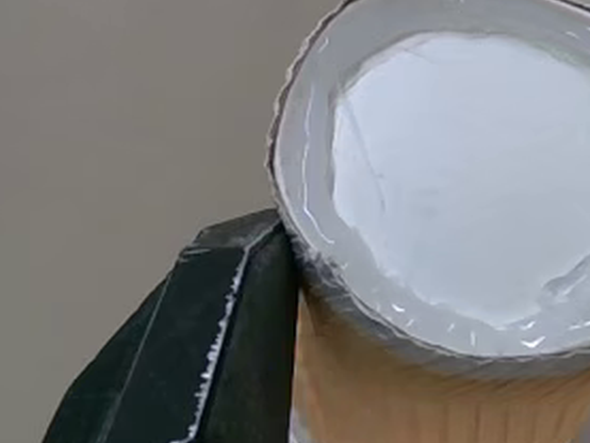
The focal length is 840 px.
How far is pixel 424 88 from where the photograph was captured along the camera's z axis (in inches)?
3.96

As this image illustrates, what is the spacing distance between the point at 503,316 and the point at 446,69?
0.106 ft

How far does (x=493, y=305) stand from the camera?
8.7cm

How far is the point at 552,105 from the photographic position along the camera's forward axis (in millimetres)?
97

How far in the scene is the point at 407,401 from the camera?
0.323 feet

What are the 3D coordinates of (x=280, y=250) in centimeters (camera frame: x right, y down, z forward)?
(-0.1, 0.3, 9.5)

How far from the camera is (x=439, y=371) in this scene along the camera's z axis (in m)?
0.089

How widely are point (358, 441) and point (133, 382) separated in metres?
0.057

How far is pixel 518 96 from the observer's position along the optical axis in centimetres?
9.8

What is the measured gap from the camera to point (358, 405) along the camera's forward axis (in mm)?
108

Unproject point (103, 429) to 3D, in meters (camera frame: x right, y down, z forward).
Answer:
(-0.014, 0.015, 0.066)

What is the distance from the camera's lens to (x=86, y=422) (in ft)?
0.219

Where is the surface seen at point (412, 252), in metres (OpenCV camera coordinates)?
(0.013, 0.003, 0.091)

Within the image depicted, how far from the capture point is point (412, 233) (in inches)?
3.63

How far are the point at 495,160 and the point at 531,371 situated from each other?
0.025 meters
